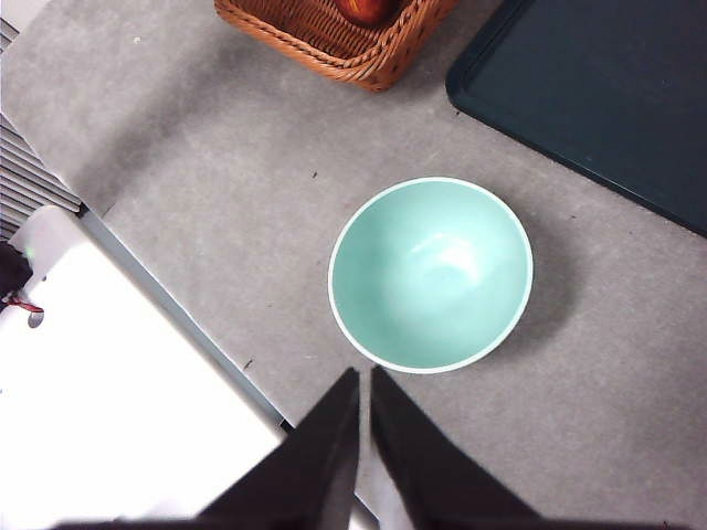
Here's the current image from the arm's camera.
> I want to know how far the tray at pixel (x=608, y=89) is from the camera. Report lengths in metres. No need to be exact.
0.34 m
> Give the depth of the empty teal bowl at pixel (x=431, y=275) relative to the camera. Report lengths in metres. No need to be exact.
0.34 m
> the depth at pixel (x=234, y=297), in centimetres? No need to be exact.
39 cm
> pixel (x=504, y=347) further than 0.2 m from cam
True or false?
true
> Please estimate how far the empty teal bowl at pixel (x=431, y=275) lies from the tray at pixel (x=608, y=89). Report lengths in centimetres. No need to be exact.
17 cm
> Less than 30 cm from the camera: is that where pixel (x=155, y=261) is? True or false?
false
